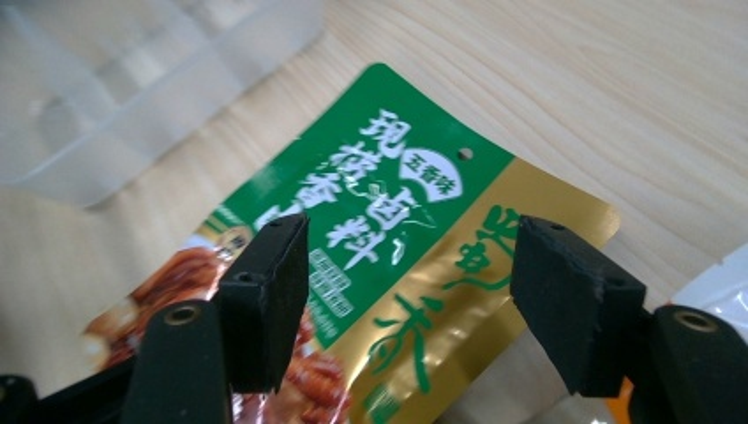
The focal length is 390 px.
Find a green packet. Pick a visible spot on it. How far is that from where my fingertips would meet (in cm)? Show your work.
Where the fingertips would meet: at (404, 234), depth ≈ 11.2 cm
Green packet: at (413, 193), depth ≈ 20.3 cm
Ahead = object depth - fingertip depth = 20.3 - 11.2 = 9.1 cm
Right of the fingertips ≈ 1.2 cm
Down from the fingertips ≈ -1.6 cm
Straight-line distance = √(ahead² + right² + down²) = √(9.1² + 1.2² + (-1.6)²) = 9.3 cm
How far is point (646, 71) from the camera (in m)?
0.224
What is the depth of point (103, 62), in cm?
30.7
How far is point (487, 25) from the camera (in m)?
0.261
